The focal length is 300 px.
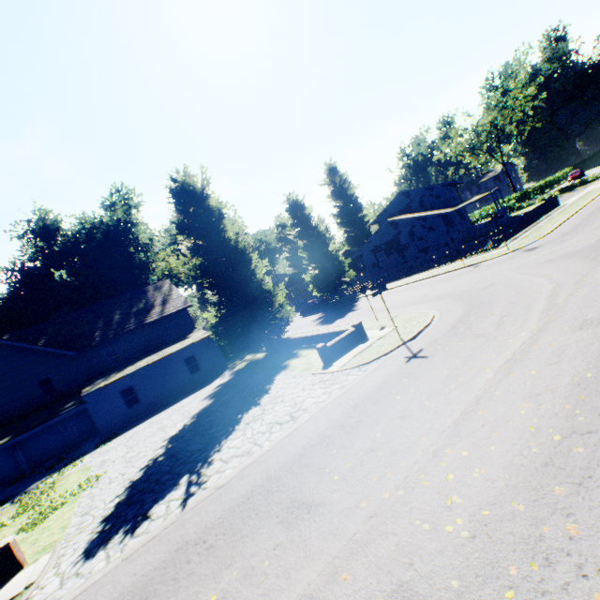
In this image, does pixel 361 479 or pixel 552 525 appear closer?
pixel 552 525

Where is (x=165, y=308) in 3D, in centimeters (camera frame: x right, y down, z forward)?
(-1364, 90, 3042)

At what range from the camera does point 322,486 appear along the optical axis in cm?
621

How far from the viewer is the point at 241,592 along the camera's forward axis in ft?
15.4

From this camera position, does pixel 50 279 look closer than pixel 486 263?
No

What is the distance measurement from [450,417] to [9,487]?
28.0 meters

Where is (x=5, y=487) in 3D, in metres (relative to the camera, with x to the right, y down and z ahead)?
(-20.22, 12.89, 20.58)

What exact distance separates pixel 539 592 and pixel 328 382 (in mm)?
8796

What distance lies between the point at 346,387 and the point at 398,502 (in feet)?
18.2

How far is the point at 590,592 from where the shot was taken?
9.74 feet

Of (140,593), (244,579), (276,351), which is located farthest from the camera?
(276,351)

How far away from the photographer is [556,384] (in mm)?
5980

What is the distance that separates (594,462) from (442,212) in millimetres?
32619

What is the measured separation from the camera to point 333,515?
534cm

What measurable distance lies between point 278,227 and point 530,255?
185 feet

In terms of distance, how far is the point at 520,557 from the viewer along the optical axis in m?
3.50

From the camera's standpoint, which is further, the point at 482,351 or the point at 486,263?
the point at 486,263

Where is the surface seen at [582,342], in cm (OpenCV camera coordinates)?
(653, 99, 693)

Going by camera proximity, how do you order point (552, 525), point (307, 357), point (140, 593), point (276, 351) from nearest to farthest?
point (552, 525)
point (140, 593)
point (307, 357)
point (276, 351)

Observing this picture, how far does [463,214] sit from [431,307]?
3793 centimetres

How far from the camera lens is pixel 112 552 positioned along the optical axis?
728cm

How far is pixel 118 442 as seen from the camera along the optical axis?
18.5 metres

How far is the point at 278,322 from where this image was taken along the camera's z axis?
22.0 m
